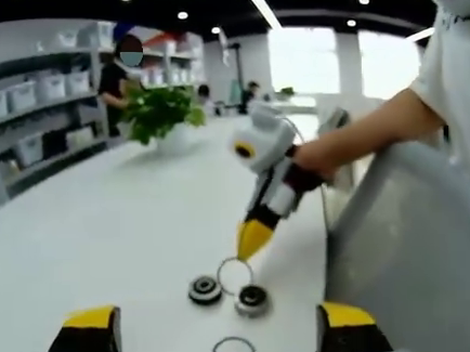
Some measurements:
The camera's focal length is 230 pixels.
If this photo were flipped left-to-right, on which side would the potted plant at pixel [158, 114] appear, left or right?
right
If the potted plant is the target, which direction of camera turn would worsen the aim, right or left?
right
